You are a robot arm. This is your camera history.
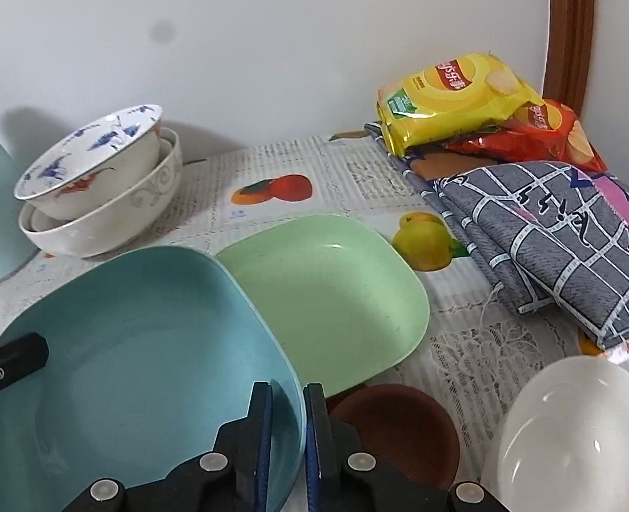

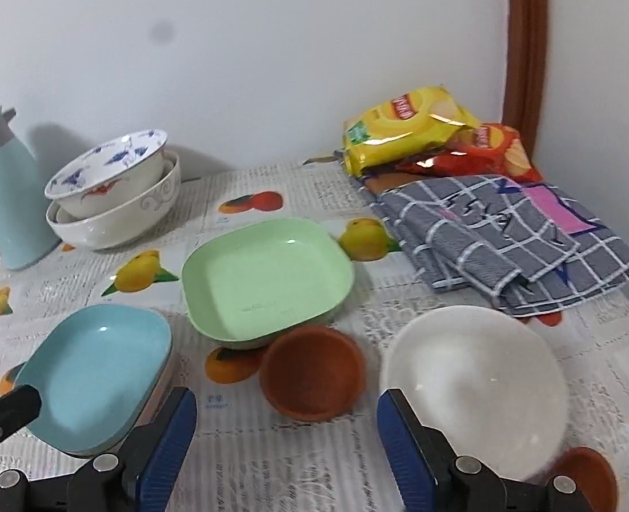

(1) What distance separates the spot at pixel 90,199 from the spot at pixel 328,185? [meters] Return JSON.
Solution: {"value_m": 0.302}
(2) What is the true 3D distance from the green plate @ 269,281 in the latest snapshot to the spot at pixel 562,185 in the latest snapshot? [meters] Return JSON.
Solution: {"value_m": 0.543}
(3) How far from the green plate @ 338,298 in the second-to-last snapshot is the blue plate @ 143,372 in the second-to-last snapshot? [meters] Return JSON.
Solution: {"value_m": 0.148}
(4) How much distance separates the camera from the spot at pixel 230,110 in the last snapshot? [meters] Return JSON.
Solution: {"value_m": 0.495}
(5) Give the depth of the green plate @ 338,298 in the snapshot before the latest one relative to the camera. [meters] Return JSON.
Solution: {"value_m": 0.252}
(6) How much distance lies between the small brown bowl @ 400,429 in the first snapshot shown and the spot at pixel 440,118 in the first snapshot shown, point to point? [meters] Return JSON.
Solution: {"value_m": 0.299}
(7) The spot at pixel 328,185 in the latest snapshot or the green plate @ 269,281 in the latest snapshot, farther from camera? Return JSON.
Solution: {"value": "spot at pixel 328,185 in the latest snapshot"}
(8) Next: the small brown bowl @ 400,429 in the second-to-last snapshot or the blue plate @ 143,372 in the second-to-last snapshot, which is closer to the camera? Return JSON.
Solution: {"value": "blue plate"}
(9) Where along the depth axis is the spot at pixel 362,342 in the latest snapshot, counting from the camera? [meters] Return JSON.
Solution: {"value_m": 0.272}
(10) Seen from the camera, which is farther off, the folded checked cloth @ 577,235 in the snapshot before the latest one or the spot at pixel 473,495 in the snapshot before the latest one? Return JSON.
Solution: {"value": "folded checked cloth @ 577,235 in the snapshot before the latest one"}
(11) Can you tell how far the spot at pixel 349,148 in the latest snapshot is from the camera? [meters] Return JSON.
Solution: {"value_m": 0.443}
